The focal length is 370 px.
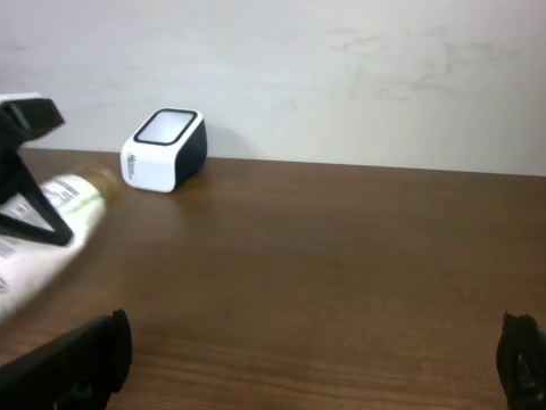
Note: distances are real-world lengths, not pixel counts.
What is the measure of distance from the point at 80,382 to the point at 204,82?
1.863 ft

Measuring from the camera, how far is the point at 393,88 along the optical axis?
0.543 metres

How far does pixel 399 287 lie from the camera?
353mm

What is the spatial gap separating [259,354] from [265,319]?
0.037 metres

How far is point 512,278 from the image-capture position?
35.8 cm

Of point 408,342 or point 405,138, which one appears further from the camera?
point 405,138

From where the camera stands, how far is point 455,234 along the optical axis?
430 mm

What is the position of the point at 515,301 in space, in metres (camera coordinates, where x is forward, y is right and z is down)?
(0.329, 0.230, 0.091)

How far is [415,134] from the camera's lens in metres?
0.570

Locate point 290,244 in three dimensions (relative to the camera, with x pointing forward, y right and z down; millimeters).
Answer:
(423, 21, 45)

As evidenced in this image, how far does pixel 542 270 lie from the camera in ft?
1.202

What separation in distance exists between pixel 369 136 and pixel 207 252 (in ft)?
1.074

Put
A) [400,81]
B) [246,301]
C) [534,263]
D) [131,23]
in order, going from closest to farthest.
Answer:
[246,301], [534,263], [400,81], [131,23]

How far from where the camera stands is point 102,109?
2.152 ft

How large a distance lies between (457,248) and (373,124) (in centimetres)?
25.3

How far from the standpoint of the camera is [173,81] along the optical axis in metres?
0.607

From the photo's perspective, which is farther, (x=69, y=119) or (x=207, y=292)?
(x=69, y=119)

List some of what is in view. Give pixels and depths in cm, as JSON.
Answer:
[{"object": "plain white wall", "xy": [399, 68], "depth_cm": 52.8}]
